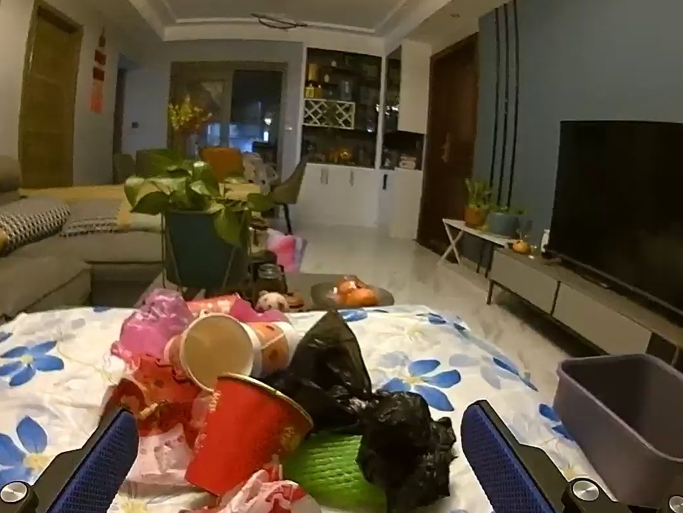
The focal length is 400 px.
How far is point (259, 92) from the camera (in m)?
4.69
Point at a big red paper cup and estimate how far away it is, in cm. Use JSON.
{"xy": [255, 424], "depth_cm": 26.1}
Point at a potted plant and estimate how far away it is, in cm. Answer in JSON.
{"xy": [479, 191], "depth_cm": 287.3}
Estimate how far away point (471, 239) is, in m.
3.26
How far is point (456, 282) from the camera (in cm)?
293.7
